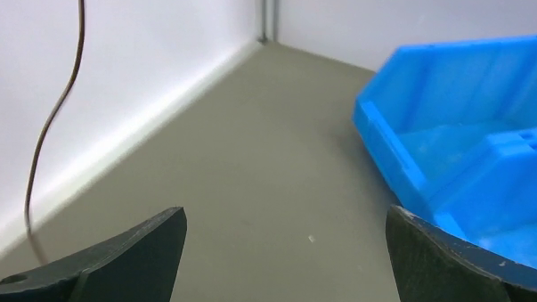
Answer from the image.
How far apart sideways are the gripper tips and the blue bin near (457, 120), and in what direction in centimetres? 21.7 centimeters to the right
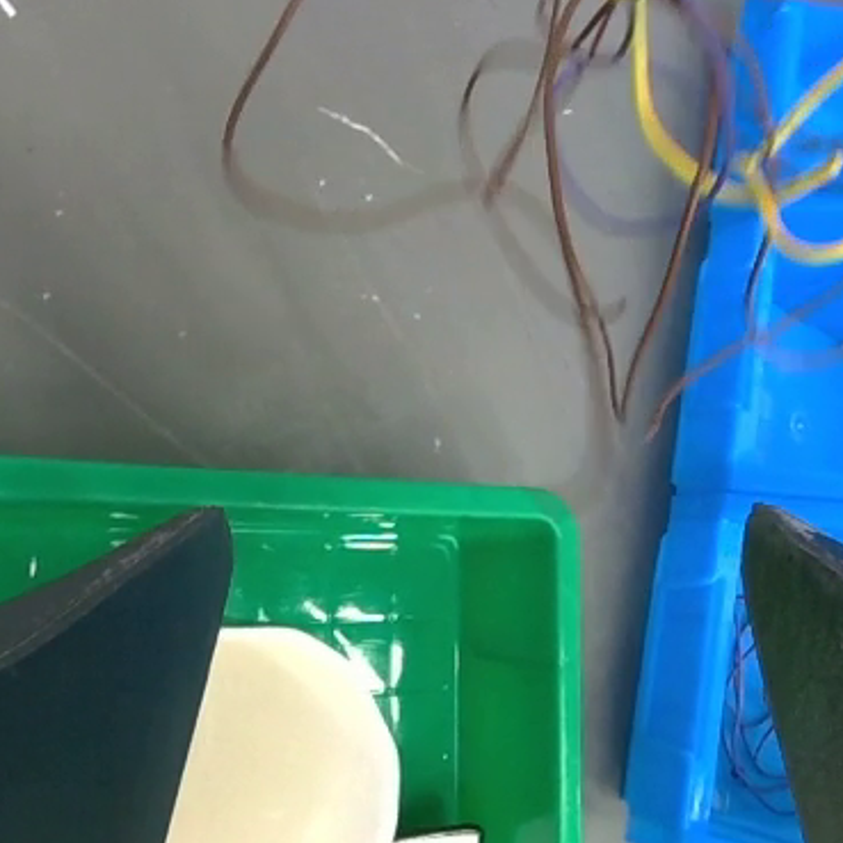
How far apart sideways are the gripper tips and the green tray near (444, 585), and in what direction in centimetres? 1.4 centimeters to the left
